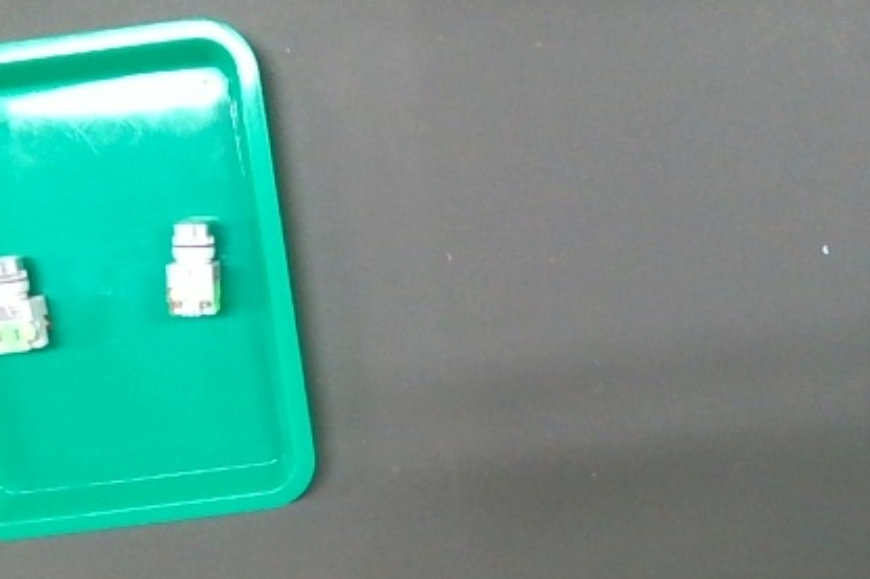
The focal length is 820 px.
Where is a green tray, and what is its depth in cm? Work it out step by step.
Location: (57, 149)
Opposite edges: (49, 38), (117, 524)
Size in pixels = √((117 − 49)² + (524 − 38)²) = 491 px
Actual size ≈ 33.1 cm
Distance = focal length × actual size / size in pixels = 820 × 33.1 / 491 = 55.3 cm
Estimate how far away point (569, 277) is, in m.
0.57
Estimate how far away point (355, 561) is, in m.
0.62
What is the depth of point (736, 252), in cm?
57.2
